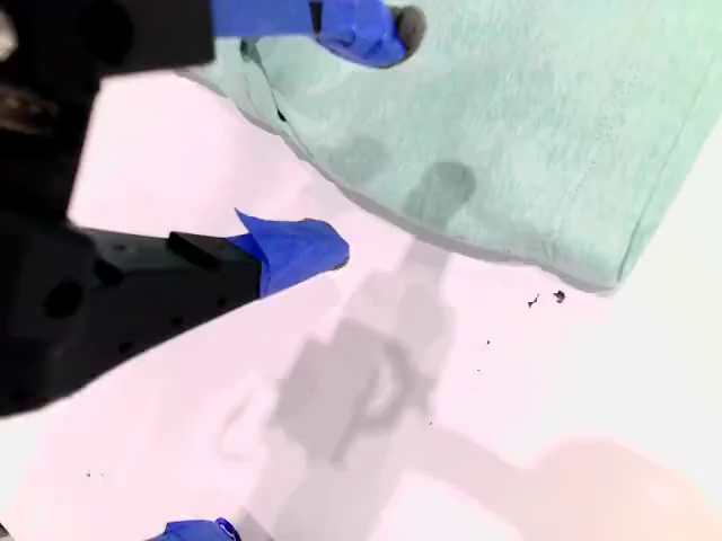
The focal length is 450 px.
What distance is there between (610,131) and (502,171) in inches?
0.91

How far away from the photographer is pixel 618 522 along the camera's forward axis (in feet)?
0.284

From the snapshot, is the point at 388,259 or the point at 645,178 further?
the point at 388,259

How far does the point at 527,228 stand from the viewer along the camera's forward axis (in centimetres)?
9.8

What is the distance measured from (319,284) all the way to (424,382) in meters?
0.044

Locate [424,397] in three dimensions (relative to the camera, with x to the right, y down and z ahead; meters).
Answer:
(0.015, 0.031, 0.113)

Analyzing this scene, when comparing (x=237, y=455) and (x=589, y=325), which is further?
(x=237, y=455)

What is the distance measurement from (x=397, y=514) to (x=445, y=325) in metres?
0.052

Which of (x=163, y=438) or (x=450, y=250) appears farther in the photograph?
(x=163, y=438)

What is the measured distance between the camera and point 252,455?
150mm

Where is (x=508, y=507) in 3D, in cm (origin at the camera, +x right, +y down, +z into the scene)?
(3.2, 5.2, 9.9)

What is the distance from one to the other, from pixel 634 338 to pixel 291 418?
0.323ft

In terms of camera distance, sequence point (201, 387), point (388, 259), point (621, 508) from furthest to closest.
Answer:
point (201, 387), point (388, 259), point (621, 508)

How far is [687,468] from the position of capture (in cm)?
8.1

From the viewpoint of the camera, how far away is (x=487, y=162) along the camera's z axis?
106 millimetres

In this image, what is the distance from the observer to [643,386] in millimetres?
86

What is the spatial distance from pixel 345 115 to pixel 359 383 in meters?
0.077

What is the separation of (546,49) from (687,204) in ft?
0.153

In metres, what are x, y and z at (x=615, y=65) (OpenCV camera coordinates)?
(0.053, -0.044, 0.092)

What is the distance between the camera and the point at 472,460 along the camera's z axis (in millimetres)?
105

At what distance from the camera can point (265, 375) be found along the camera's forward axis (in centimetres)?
14.8

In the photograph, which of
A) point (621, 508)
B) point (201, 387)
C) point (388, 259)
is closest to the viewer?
point (621, 508)

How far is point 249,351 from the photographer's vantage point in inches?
6.04
